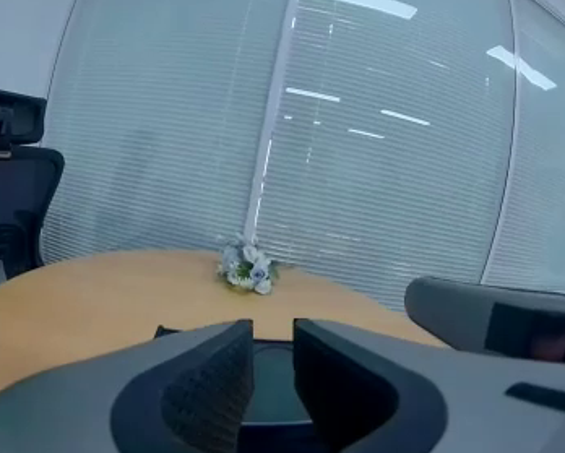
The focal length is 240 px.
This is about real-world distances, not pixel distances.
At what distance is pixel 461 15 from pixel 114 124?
1498 millimetres

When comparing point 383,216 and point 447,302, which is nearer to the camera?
point 447,302

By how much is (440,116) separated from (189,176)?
0.959 m

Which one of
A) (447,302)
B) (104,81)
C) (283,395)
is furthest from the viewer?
(104,81)

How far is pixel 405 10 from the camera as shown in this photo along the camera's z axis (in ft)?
2.264

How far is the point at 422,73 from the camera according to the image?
74.6 centimetres

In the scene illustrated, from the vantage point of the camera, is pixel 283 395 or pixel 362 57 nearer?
pixel 283 395

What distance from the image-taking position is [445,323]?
0.089 m

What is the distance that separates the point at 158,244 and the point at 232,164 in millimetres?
419

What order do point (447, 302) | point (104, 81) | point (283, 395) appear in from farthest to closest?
point (104, 81)
point (283, 395)
point (447, 302)

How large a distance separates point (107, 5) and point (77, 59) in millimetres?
269

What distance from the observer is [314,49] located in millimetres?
727

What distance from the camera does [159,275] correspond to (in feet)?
1.833

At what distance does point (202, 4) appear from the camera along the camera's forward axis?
2.231 feet

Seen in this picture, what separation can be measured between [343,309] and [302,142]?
0.538m

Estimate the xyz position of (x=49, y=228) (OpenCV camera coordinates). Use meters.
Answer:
(-1.060, 0.028, 0.859)

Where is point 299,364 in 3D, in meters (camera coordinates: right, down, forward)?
(0.007, 0.058, 0.097)

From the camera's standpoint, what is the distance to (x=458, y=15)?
68.7cm

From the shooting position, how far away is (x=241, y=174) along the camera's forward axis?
0.822 meters

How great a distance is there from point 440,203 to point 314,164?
514 millimetres

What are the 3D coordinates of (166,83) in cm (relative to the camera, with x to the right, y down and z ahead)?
(-42.0, -51.5, 74.8)

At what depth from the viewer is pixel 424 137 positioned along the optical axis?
2.612 ft
